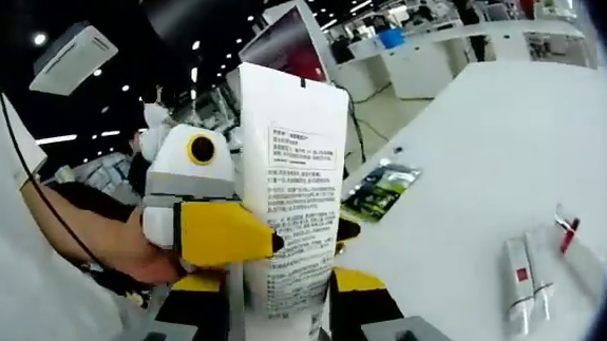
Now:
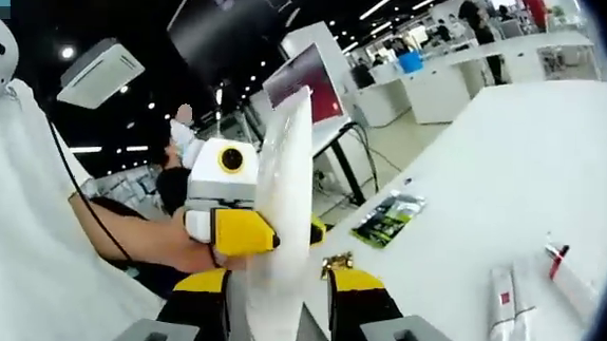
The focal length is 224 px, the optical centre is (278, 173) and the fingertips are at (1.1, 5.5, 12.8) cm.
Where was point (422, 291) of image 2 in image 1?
[428, 269]
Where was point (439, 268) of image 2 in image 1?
[444, 243]
